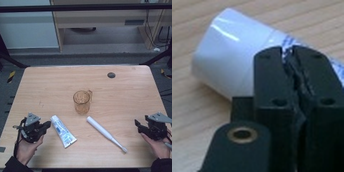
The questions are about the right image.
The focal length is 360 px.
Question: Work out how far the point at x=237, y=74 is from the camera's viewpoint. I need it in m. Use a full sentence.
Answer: The point at x=237, y=74 sits 0.152 metres from the camera.

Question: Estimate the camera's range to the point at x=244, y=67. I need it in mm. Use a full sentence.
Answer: The camera sees the point at x=244, y=67 at a depth of 151 millimetres.

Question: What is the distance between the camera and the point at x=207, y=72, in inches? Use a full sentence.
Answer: The camera sees the point at x=207, y=72 at a depth of 6.3 inches.

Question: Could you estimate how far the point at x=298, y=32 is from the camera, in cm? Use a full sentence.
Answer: The depth of the point at x=298, y=32 is 20.8 centimetres.

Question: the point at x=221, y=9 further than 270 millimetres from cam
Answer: No.

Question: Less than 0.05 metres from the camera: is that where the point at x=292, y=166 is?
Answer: No.

